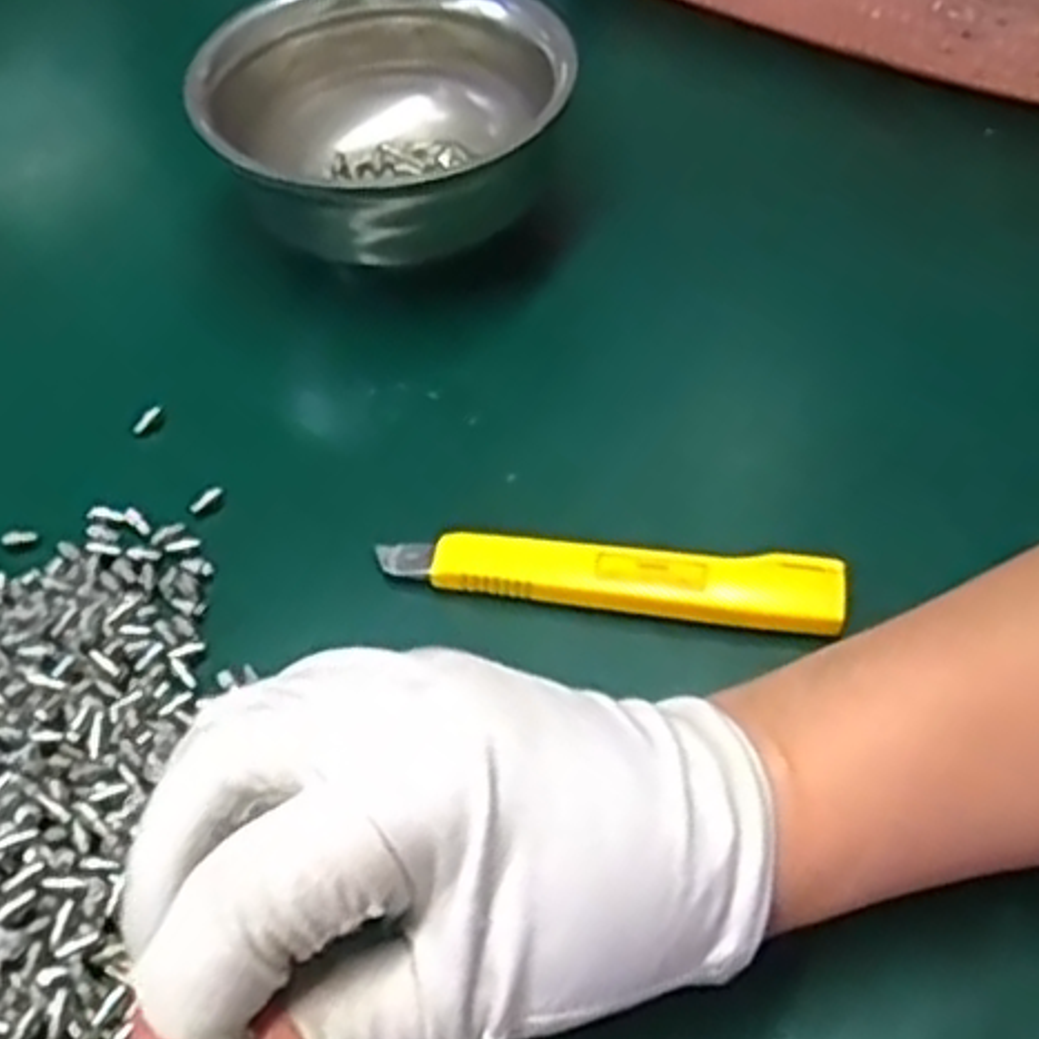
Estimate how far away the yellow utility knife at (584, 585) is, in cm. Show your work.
Edges: (375, 555), (848, 600)
Actual size parallel to the image plane ≈ 13.2 cm
Size in pixels = √((848 − 375)² + (600 − 555)²) = 475 px
Focal length ≈ 1290 px
Depth = focal length × actual size ÷ size in pixels = 1290 × 13.2 ÷ 475 = 35.8 cm
